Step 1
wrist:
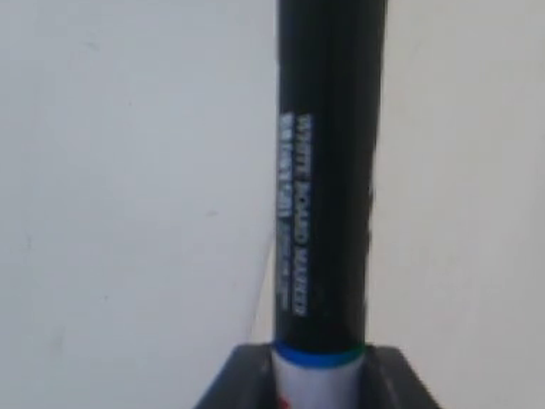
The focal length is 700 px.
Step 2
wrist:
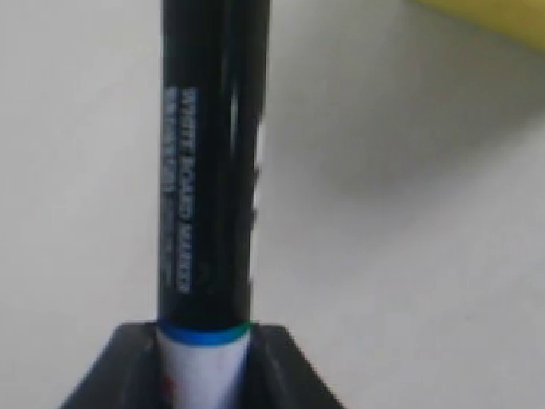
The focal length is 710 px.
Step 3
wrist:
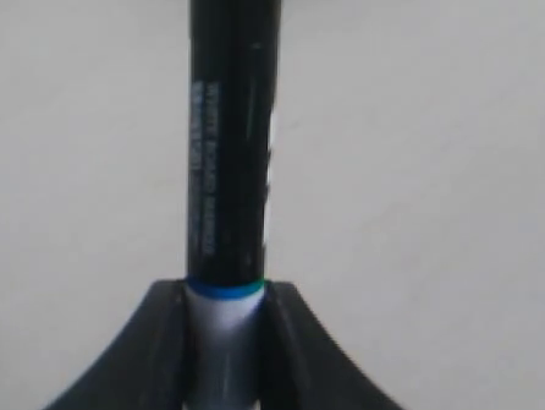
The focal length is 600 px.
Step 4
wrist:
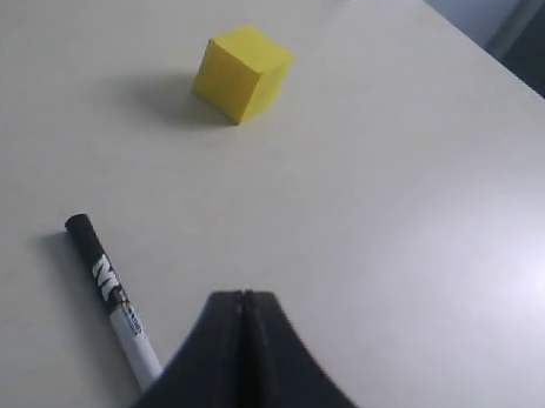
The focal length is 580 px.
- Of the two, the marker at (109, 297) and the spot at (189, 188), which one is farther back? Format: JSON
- {"result": "spot at (189, 188)"}
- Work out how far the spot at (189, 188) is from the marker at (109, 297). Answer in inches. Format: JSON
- {"result_in": 5.1}
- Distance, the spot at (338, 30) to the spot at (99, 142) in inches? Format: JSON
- {"result_in": 16.1}
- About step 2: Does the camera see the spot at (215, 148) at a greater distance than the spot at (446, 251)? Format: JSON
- {"result": false}
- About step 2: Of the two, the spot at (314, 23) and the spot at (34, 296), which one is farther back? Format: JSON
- {"result": "spot at (34, 296)"}
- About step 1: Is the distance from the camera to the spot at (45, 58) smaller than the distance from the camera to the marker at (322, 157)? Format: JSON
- {"result": false}
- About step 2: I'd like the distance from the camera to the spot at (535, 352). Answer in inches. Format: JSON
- {"result_in": 8.0}
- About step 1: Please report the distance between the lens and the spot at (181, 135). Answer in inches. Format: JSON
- {"result_in": 15.1}
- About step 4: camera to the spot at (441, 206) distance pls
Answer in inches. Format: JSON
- {"result_in": 22.1}
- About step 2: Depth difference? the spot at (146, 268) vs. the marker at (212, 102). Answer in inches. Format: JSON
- {"result_in": 6.2}
